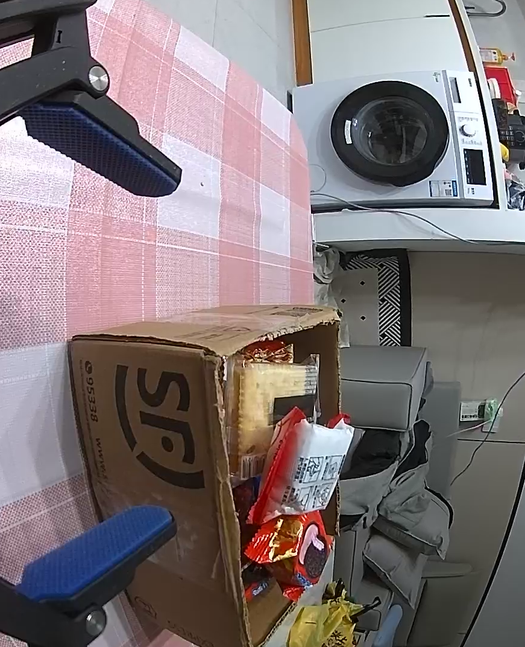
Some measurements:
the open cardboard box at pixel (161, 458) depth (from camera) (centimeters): 18.9
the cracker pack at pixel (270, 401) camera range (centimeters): 24.5
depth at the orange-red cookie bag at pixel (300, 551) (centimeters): 24.5
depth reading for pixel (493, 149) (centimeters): 150.7
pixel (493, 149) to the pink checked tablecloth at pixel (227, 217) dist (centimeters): 183.9
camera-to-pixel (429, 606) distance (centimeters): 231.8
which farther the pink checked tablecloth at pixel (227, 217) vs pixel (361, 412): pixel (361, 412)
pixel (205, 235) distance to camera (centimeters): 36.1
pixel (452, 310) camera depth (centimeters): 231.1
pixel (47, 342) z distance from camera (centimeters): 20.6
